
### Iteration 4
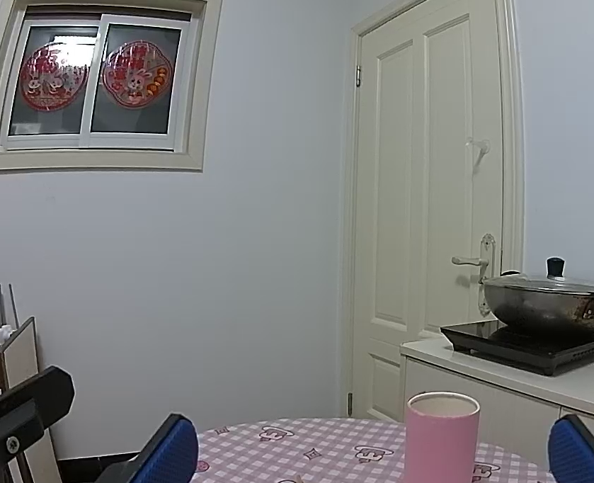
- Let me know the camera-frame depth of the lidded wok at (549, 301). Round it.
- Estimated at 68 cm.

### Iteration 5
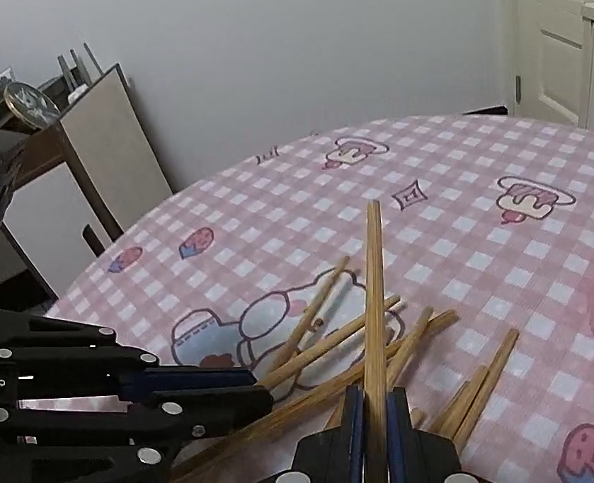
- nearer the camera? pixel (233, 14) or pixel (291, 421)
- pixel (291, 421)
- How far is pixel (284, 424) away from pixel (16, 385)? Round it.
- Around 11 cm.
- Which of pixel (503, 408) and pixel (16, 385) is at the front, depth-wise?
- Pixel (16, 385) is in front.
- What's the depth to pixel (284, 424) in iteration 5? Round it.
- 18 cm.

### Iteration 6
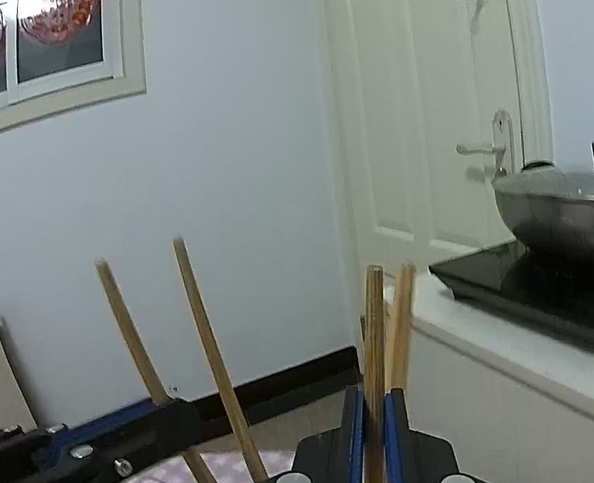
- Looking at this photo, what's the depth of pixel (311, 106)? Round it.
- It's roughly 162 cm from the lens.
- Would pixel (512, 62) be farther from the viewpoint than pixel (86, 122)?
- nope
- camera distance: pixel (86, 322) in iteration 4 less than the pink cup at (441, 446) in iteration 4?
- nope
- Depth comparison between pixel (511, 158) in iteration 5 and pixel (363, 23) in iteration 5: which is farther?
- My answer is pixel (363, 23) in iteration 5.
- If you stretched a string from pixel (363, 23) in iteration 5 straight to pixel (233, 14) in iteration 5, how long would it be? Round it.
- That's roughly 44 cm.
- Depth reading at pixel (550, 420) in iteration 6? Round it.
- 32 cm from the camera.
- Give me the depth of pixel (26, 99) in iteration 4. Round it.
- About 155 cm from the camera.
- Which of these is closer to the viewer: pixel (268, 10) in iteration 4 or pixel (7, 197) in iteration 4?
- Pixel (7, 197) in iteration 4 is closer.
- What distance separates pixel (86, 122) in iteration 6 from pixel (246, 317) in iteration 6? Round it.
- It's about 93 cm.
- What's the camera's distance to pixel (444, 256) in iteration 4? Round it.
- Close to 143 cm.
